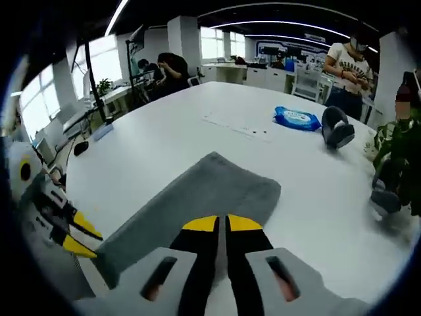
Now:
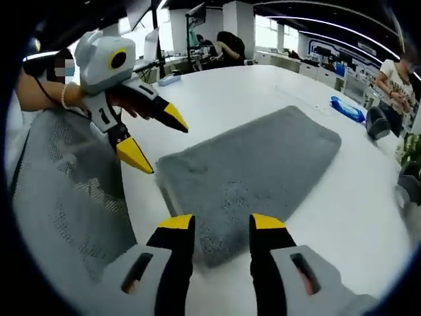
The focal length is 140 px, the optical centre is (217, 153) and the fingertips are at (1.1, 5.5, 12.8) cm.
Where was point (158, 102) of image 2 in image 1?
[68, 208]
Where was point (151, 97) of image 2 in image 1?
[61, 206]
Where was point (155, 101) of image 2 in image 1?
[65, 208]
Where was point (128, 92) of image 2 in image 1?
[46, 199]
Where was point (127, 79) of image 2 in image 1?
[43, 180]
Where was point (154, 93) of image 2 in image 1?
[63, 200]
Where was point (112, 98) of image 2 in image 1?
[40, 206]
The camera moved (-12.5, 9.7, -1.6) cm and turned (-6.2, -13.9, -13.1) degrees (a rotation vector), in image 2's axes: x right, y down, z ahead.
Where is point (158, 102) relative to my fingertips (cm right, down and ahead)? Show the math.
Same point in image 1: (68, 208)
Lens distortion: too large to triangulate
Depth ~ 17.6 cm
Right of the camera ~ -8.3 cm
Down from the camera ~ -7.3 cm
From the fingertips = (right, down, depth) - fingertips = (-8.3, -7.3, 17.6) - (1.1, 5.5, 12.8) = (-9.4, -12.8, 4.8) cm
Between the fingers? no
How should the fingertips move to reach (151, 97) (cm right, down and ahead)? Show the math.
Same point in image 1: (61, 206)
Lens distortion: too large to triangulate
Depth ~ 17.0 cm
Right of the camera ~ -9.3 cm
Down from the camera ~ -7.9 cm
From the fingertips = (right, down, depth) - fingertips = (-9.3, -7.9, 17.0) - (1.1, 5.5, 12.8) = (-10.4, -13.4, 4.2) cm
Between the fingers? no
